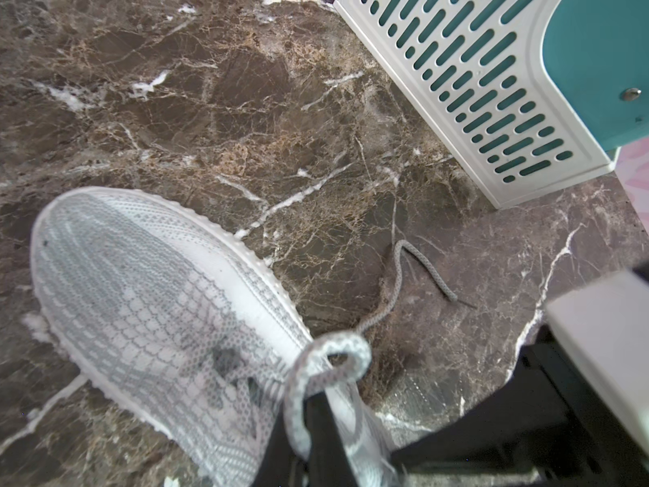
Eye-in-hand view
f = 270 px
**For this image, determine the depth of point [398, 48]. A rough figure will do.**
25 cm

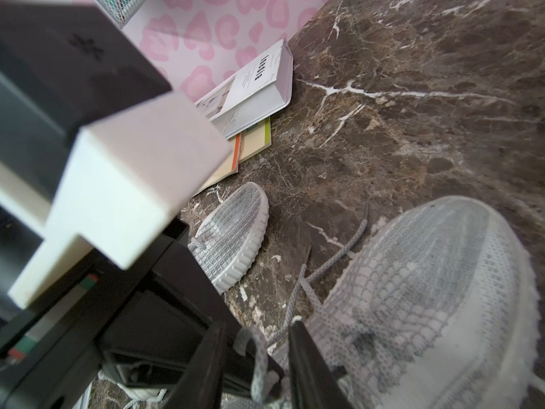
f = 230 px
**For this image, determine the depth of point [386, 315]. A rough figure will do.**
13 cm

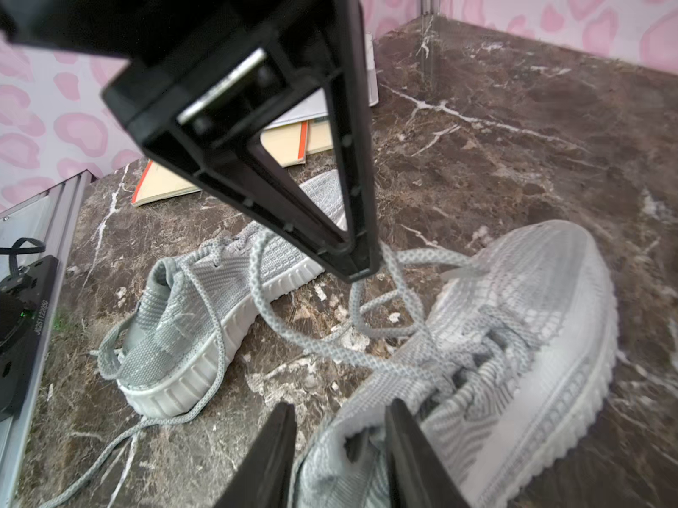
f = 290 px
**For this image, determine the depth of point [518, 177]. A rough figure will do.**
27 cm

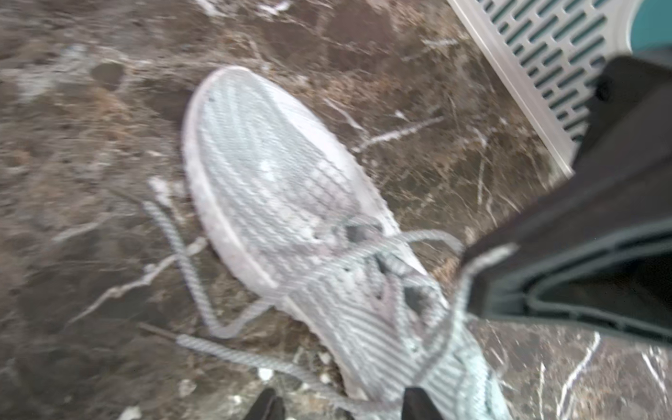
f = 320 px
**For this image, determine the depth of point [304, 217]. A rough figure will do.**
15 cm

